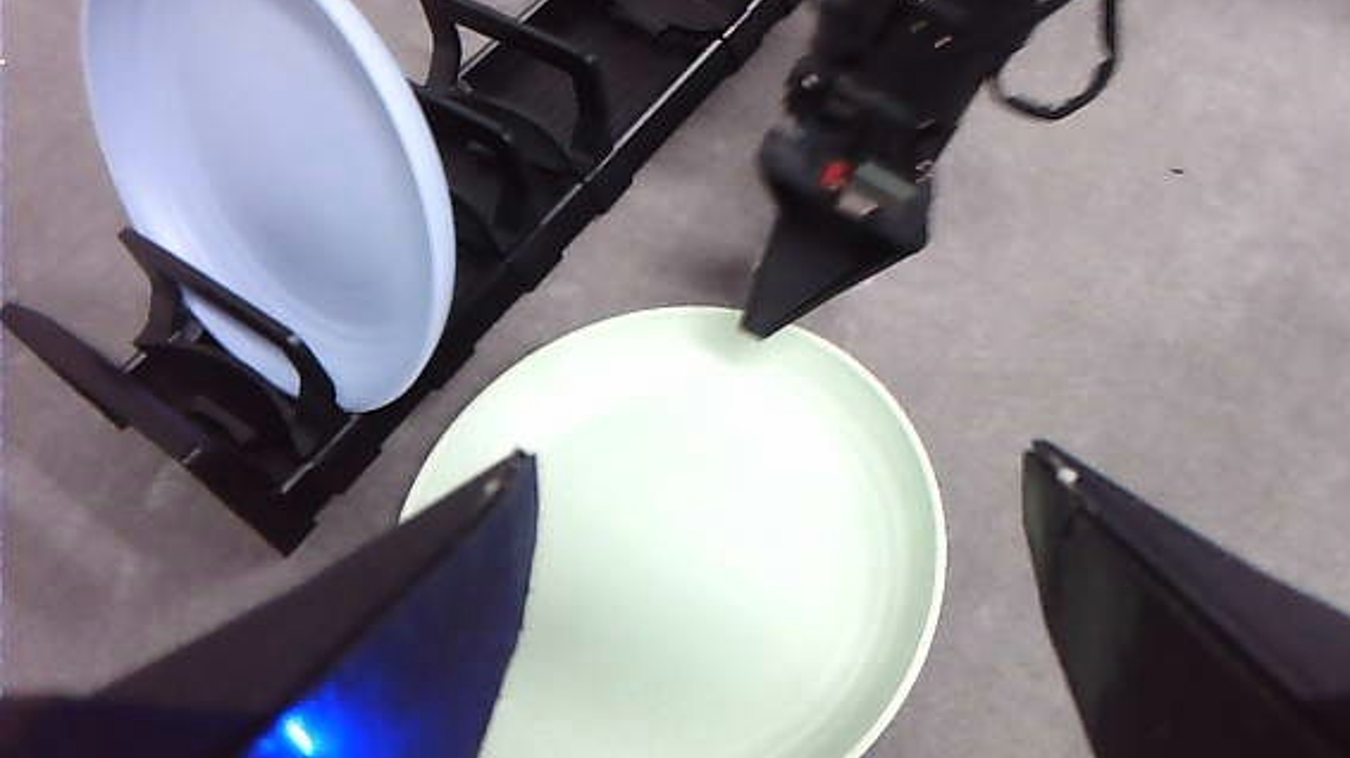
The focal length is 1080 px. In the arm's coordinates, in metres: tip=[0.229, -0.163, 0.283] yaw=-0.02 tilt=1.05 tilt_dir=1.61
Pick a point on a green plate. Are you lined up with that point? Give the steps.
Green plate: at (719, 575)
Spot straight below the gripper: below the image
Error right in the image ≈ -0.053 m
Error up in the image ≈ 0.103 m
Image right, in the arm's axes = (cos(yaw), sin(yaw)) = (cos(-0.02), sin(-0.02)) = (1.000, -0.020)
Image up, in the arm's axes = (-sin(yaw), cos(yaw)) = (0.020, 1.000)
Move = error right × image right + error up × image up = -0.053 × (1.000, -0.020) + 0.103 × (0.020, 1.000) = (-0.051, 0.104) m
Target = tip + move = (0.229, -0.163) + (-0.051, 0.104) = (0.178, -0.059) m
Distance to move = √((-0.051)² + 0.104²) = 0.116 m
Lined up (within 0.02 m)? 0.116 ≥ 0.02, so no
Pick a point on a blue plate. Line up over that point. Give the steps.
Blue plate: at (265, 146)
Spot straight below the gripper: below the image
Error right in the image ≈ -0.224 m
Error up in the image ≈ 0.248 m
Image right, in the arm's axes = (cos(yaw), sin(yaw)) = (cos(-0.02), sin(-0.02)) = (1.000, -0.020)
Image up, in the arm's axes = (-sin(yaw), cos(yaw)) = (0.020, 1.000)
Move = error right × image right + error up × image up = -0.224 × (1.000, -0.020) + 0.248 × (0.020, 1.000) = (-0.219, 0.252) m
Target = tip + move = (0.229, -0.163) + (-0.219, 0.252) = (0.010, 0.089) m
Distance to move = √((-0.219)² + 0.252²) = 0.334 m
Lined up to begin with (within 0.02 m)? 0.334 ≥ 0.02, so no
